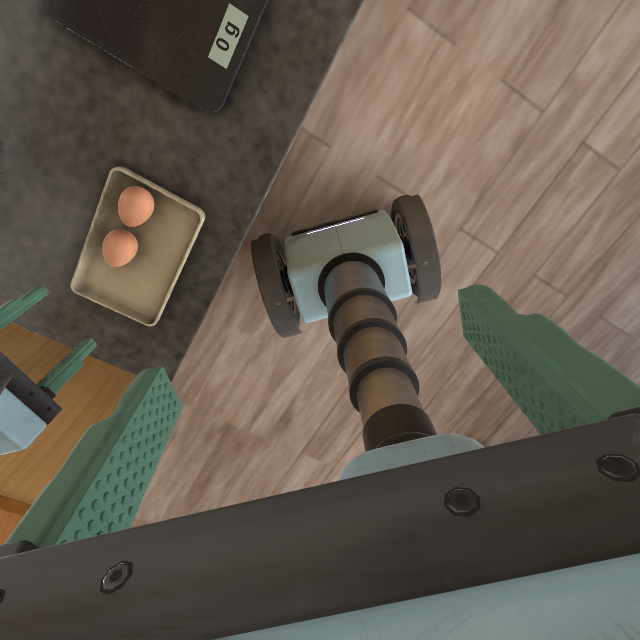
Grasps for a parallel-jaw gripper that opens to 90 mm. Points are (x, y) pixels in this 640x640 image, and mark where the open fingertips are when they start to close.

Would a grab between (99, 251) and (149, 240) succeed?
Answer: Yes

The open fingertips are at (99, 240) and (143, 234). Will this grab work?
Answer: Yes

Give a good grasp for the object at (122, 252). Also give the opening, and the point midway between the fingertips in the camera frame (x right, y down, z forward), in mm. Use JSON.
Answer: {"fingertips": [[107, 224], [139, 264]], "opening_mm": 66, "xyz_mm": [-277, -106, 573]}

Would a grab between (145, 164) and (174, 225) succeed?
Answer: No

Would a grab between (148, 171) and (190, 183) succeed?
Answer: No

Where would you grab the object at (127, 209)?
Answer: [[117, 199], [163, 210]]

